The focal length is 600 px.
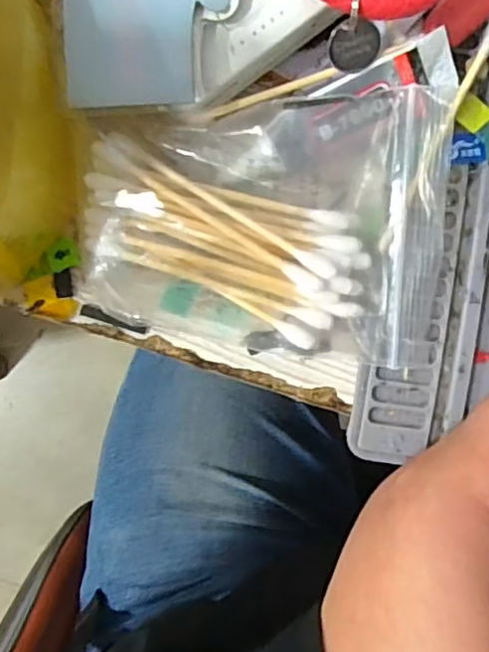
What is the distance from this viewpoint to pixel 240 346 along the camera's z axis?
0.593 ft

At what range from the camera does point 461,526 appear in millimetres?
137

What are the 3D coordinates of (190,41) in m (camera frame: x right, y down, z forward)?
(-0.013, -0.072, 0.148)

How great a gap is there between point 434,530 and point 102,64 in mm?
137

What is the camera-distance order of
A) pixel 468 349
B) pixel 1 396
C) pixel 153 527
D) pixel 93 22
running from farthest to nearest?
pixel 1 396, pixel 153 527, pixel 468 349, pixel 93 22

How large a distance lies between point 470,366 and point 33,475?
2.803 feet

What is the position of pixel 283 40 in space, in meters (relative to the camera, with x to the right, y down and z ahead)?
(0.010, -0.074, 0.151)

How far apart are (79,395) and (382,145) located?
80.2 cm

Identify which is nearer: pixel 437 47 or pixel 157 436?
pixel 437 47

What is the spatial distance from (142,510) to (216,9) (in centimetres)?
33.0

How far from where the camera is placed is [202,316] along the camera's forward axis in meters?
0.181

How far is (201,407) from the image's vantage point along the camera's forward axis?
1.365 ft

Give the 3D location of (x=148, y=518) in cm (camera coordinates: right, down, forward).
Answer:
(-6.1, 12.3, 40.1)

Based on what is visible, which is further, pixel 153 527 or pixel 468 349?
pixel 153 527

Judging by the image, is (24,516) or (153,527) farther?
(24,516)

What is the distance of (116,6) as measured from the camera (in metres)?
0.144

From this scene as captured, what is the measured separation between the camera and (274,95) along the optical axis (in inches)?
6.35

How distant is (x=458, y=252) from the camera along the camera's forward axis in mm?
171

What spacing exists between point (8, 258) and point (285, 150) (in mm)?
86

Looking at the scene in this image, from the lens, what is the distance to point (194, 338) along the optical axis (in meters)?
0.182

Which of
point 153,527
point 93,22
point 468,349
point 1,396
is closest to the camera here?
point 93,22

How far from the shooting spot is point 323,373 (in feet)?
0.598

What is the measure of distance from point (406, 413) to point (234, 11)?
0.396 feet
